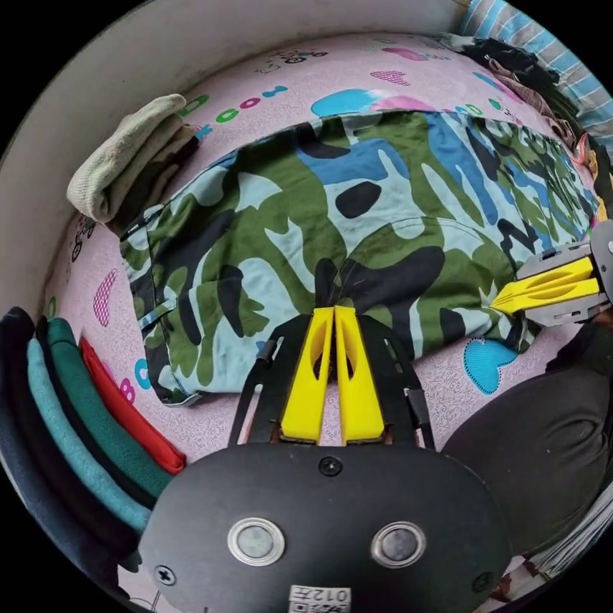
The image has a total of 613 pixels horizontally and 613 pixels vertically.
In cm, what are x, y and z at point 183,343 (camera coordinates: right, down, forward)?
(-13.3, 3.8, 19.3)

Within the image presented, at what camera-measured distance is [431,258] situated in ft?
0.571

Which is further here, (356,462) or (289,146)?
(289,146)

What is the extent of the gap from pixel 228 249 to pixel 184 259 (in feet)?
0.197

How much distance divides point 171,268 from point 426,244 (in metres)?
0.290

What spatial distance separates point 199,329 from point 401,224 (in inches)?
9.34

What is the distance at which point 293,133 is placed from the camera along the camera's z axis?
8.06 inches

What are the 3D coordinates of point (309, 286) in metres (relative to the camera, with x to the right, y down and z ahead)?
(0.003, -0.019, 0.189)

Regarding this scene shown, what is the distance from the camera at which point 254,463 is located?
46 mm

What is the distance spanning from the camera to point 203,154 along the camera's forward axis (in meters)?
0.266

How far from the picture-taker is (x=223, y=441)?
0.209 meters

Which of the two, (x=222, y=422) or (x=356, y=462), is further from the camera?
(x=222, y=422)

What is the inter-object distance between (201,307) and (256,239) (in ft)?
0.306

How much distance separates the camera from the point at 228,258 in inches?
8.36

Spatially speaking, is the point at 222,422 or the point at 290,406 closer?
the point at 290,406

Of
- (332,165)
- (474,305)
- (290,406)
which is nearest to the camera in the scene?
(290,406)

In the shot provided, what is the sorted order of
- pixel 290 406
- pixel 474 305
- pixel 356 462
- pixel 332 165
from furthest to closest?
pixel 332 165 > pixel 474 305 > pixel 290 406 > pixel 356 462

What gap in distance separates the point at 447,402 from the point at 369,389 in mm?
187

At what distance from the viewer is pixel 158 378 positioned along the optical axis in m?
0.198

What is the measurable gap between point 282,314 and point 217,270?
90 mm

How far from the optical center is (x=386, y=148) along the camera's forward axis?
202 millimetres

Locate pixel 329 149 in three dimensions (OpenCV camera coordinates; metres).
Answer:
(0.026, -0.204, 0.214)

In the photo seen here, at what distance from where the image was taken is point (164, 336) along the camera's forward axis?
7.82 inches
